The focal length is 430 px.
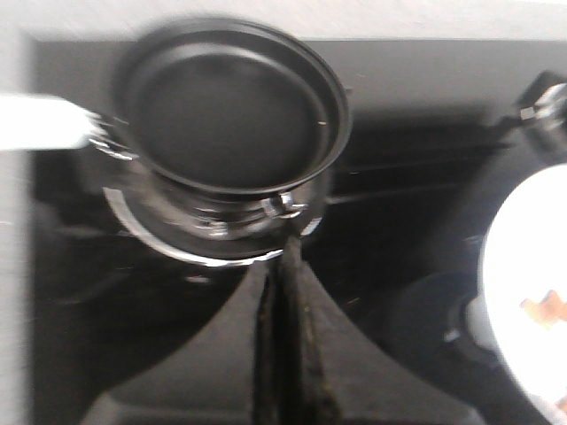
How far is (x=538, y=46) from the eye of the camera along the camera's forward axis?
59.2 cm

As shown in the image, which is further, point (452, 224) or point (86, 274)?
point (452, 224)

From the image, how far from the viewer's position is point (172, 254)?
317 mm

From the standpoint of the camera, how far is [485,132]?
0.457 meters

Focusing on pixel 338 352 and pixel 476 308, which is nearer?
pixel 338 352

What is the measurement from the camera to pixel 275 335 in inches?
3.81

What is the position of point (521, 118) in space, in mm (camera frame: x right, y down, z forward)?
(261, -82, 482)

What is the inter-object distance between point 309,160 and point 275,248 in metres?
0.073

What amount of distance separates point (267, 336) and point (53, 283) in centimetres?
25.9

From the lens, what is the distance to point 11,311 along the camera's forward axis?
285 mm

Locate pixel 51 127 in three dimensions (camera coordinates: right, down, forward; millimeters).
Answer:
(-126, -36, 237)

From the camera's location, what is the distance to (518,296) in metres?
0.285

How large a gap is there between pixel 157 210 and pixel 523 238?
263 millimetres

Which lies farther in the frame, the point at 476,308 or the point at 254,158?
the point at 476,308

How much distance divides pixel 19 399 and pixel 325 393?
0.271 metres

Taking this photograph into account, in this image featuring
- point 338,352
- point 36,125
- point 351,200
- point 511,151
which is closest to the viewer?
point 338,352

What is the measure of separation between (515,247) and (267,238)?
17.4 centimetres

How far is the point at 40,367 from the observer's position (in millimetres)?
267

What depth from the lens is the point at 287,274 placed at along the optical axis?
11.1 cm

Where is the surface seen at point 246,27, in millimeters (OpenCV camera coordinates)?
(-30, -133, 353)

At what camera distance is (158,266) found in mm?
315

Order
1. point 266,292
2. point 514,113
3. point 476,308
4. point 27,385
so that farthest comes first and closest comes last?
1. point 514,113
2. point 476,308
3. point 27,385
4. point 266,292
